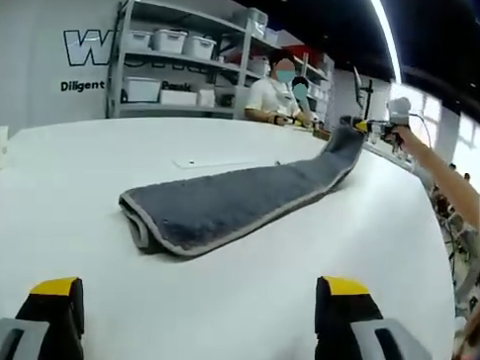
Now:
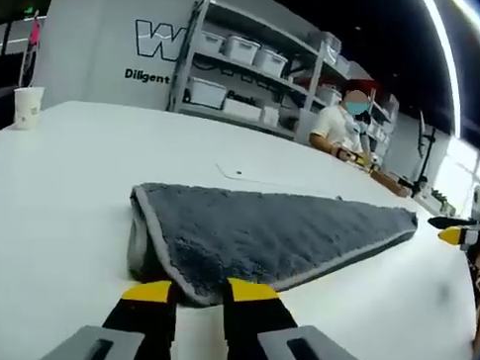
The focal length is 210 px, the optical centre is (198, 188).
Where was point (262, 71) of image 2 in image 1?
[193, 57]
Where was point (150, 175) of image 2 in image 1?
[125, 181]
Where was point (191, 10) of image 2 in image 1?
[116, 11]
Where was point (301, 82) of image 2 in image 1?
[232, 60]
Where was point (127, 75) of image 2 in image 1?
[63, 88]
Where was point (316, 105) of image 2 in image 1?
[249, 78]
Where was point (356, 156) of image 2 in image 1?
[293, 119]
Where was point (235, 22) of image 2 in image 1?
[160, 15]
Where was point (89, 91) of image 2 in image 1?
[30, 113]
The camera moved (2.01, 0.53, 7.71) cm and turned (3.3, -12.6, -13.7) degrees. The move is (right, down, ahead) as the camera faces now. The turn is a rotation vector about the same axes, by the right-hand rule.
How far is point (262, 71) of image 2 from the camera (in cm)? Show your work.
Same point in image 1: (193, 57)
Lens distortion: too large to triangulate
Depth ≈ 181.4 cm
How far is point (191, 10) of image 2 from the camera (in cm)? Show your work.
Same point in image 1: (116, 11)
Lens distortion: too large to triangulate
Depth ≈ 181.7 cm
